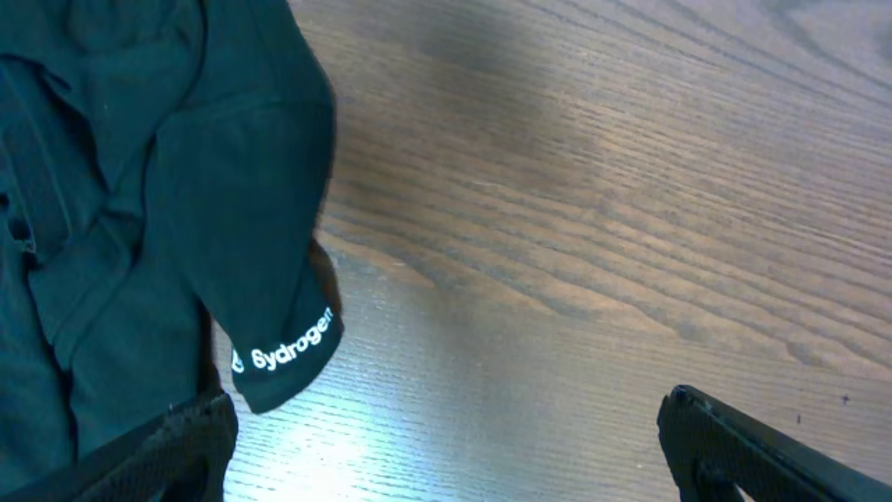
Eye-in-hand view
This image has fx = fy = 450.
(1) relative position of the black garment @ (x=169, y=109) wrt fingertips in gripper coords
Solution: left 6.0 in, up 1.3 in, forward 7.1 in
